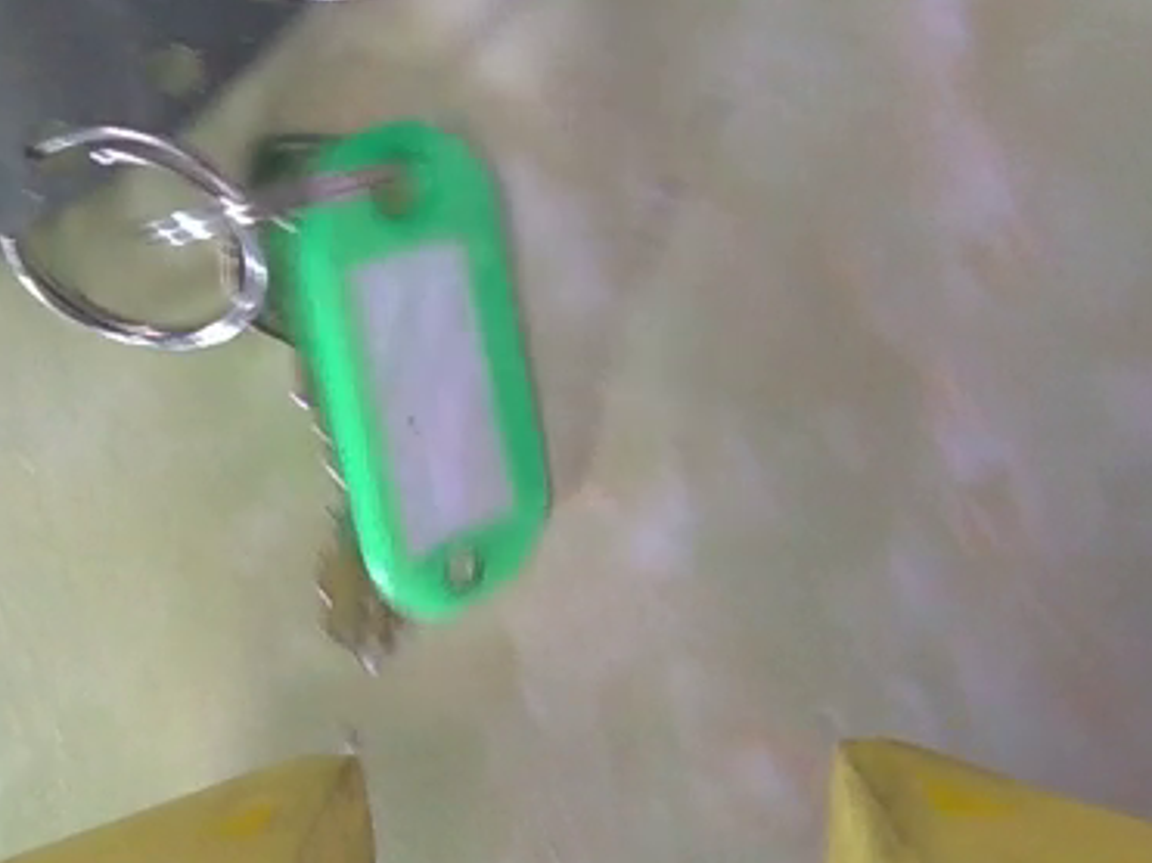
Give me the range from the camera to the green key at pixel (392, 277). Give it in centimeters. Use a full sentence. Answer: Seen from the camera, the green key at pixel (392, 277) lies at a depth of 11.8 cm.
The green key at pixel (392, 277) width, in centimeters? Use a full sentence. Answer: The estimated width of the green key at pixel (392, 277) is 2.2 cm.
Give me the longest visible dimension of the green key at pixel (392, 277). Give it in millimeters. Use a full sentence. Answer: The estimated length of the green key at pixel (392, 277) is 49 mm.
